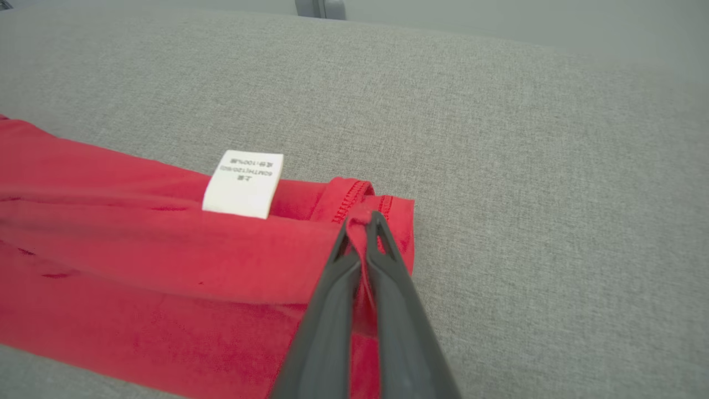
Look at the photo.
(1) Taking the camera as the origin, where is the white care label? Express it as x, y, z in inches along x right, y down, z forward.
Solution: (-1.9, -0.2, 4.5)
